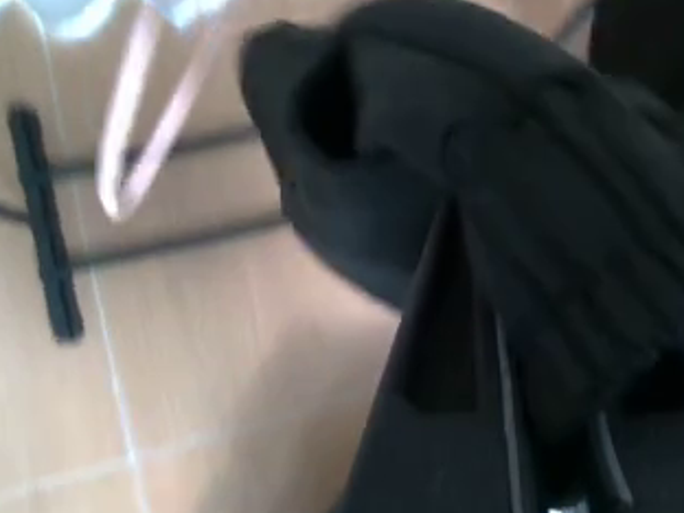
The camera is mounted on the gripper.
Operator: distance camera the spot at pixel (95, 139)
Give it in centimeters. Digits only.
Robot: 130.1
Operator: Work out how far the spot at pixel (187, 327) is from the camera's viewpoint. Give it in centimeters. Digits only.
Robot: 128.9
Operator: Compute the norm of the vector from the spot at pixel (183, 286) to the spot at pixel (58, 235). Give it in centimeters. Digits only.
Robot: 21.5
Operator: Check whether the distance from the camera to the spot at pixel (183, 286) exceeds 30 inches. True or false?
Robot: True.
